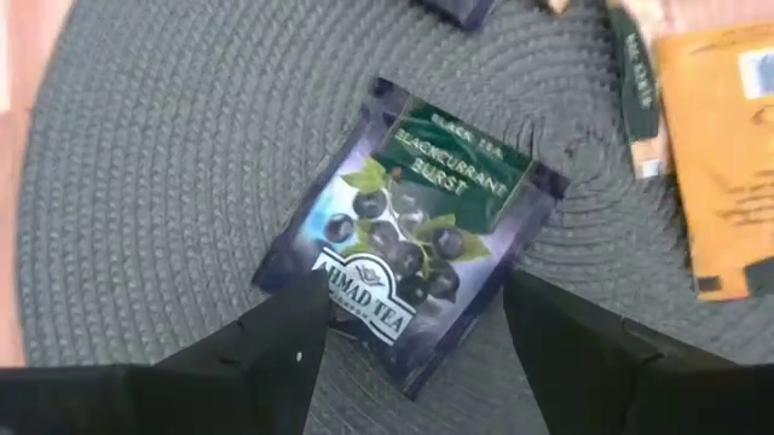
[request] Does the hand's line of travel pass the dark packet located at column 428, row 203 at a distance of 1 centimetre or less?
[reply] No
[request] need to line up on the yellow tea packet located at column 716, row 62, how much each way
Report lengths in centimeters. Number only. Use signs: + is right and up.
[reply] [8.1, 5.9]
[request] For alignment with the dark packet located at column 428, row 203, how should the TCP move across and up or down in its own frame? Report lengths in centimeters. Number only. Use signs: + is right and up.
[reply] [0.2, 2.2]
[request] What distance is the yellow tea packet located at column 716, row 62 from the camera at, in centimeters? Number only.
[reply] 10.6
